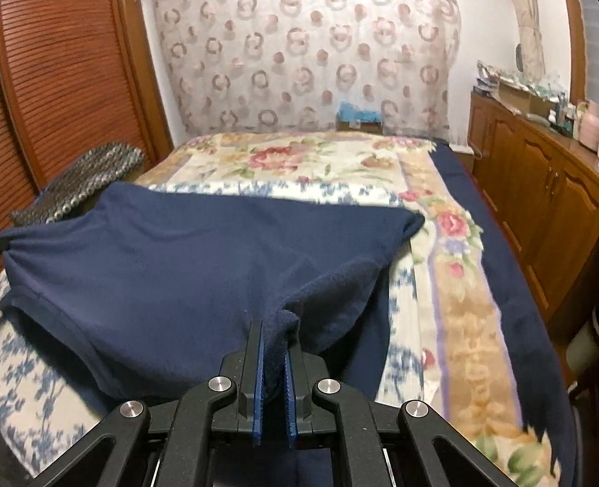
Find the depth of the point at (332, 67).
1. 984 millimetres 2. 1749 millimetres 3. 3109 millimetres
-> 2
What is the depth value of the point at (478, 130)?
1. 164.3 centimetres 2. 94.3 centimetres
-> 1
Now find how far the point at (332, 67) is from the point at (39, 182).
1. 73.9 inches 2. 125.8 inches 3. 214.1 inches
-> 1
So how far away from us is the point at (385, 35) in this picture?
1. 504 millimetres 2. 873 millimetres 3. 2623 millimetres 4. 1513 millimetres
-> 4
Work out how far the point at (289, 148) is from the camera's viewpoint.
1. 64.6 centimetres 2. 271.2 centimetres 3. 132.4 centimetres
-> 3
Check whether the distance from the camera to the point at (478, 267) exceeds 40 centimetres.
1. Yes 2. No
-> 1
